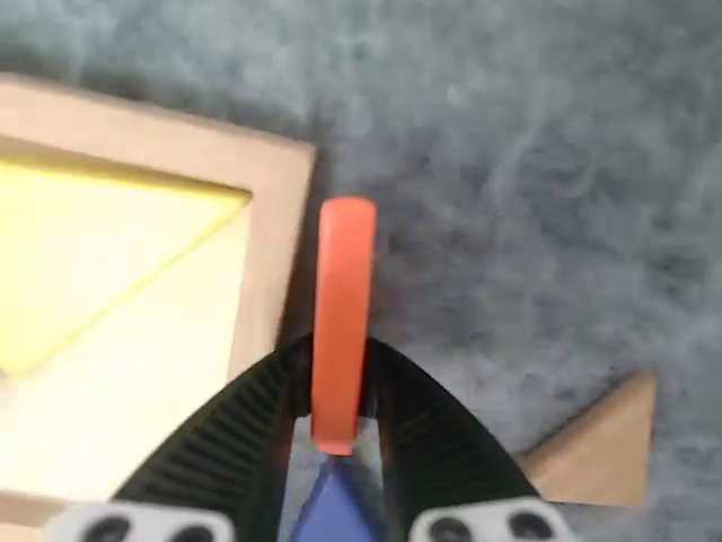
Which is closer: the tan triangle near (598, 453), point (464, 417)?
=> Point (464, 417)
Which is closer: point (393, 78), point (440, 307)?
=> Point (393, 78)
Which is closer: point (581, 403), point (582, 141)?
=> Point (582, 141)
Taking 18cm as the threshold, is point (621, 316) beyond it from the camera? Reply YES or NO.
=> NO
